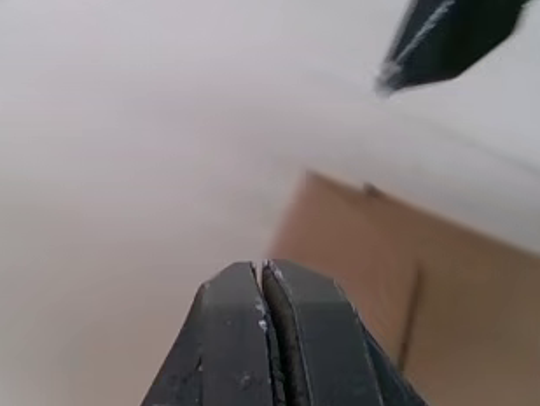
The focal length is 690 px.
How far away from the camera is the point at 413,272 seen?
0.471 ft

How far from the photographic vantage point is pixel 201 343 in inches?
2.82

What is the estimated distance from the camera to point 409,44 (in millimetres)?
138

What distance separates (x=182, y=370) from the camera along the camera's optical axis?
0.07 m

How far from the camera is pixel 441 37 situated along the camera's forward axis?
0.15 metres

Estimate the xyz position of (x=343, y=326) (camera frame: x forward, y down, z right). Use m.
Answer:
(0.074, 0.013, 0.008)

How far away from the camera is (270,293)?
3.26 inches

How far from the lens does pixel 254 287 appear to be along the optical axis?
8.3 cm

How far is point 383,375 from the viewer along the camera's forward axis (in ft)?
0.23

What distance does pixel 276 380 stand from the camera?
2.67 inches
